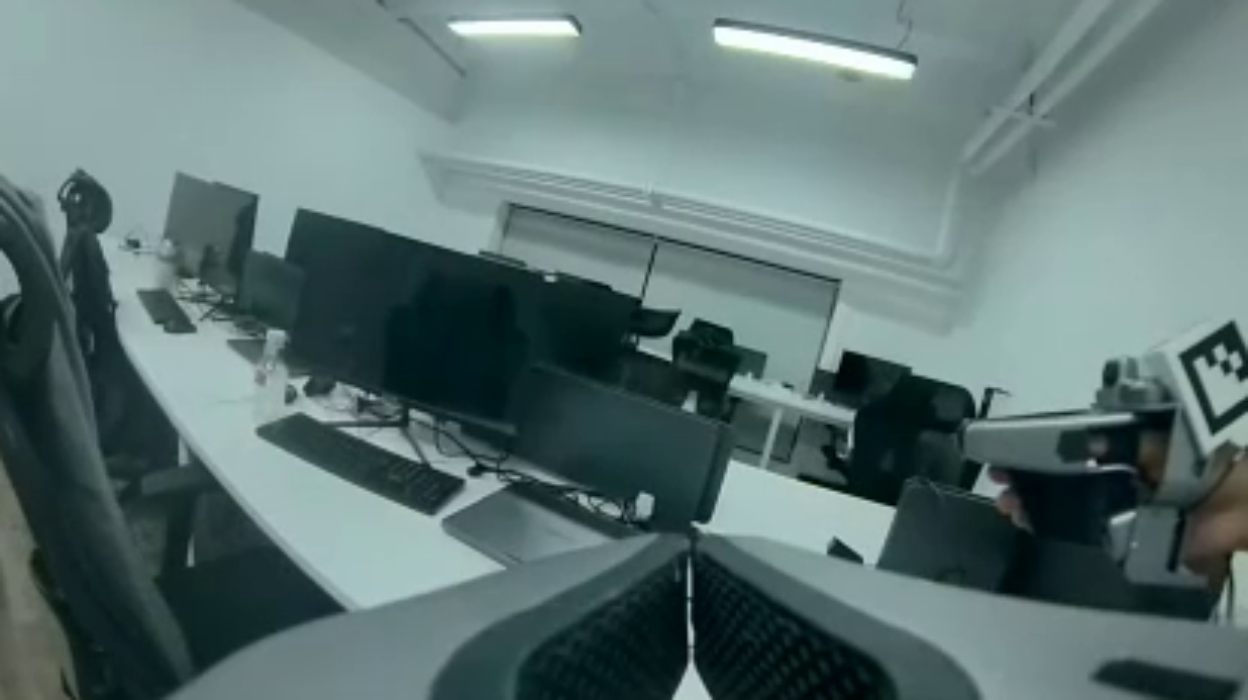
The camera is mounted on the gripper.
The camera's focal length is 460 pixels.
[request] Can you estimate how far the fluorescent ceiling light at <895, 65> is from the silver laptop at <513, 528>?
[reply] 2719 millimeters.
